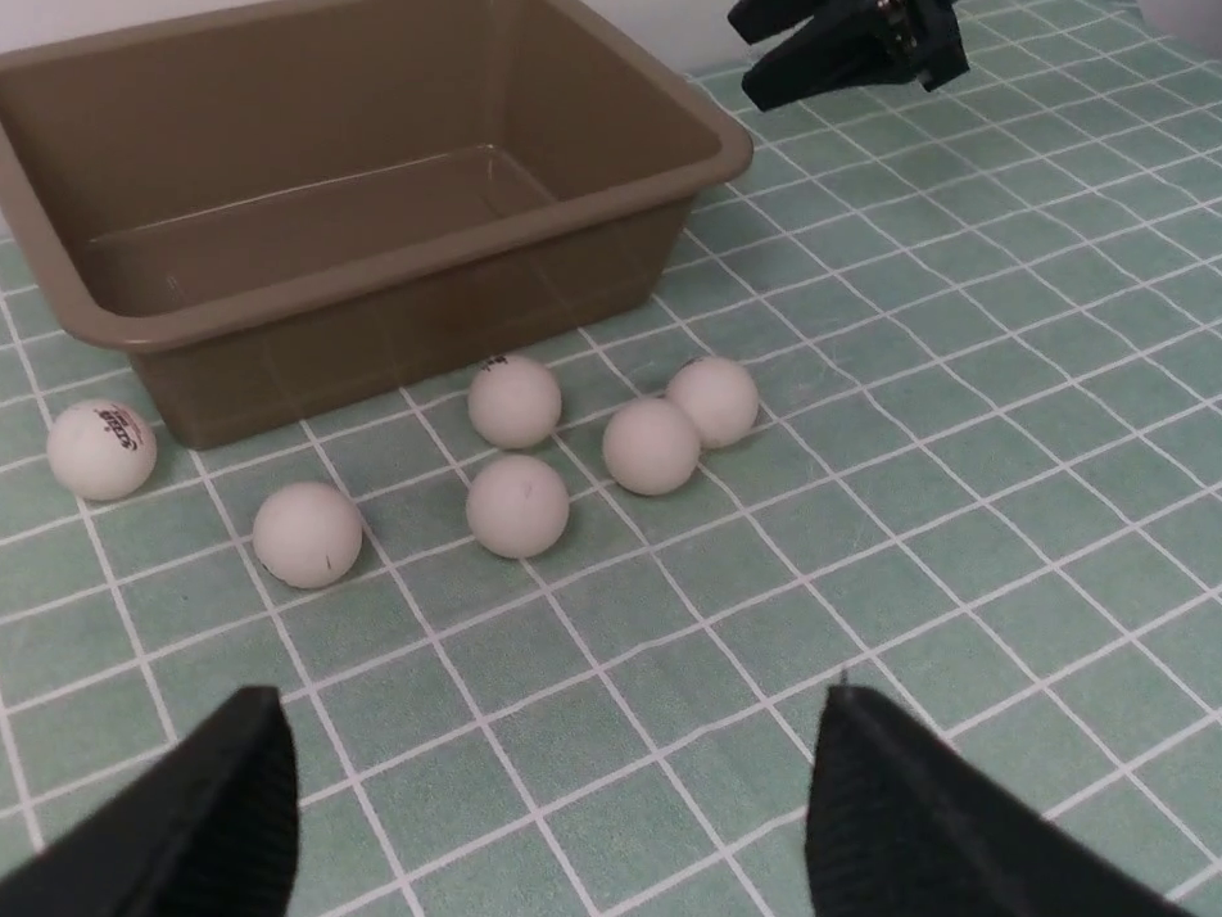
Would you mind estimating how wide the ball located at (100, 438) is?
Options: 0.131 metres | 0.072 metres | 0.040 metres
0.040 metres

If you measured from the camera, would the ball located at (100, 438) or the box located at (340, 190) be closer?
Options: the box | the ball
the ball

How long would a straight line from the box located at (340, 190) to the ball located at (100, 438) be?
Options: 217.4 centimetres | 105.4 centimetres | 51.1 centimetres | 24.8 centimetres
24.8 centimetres

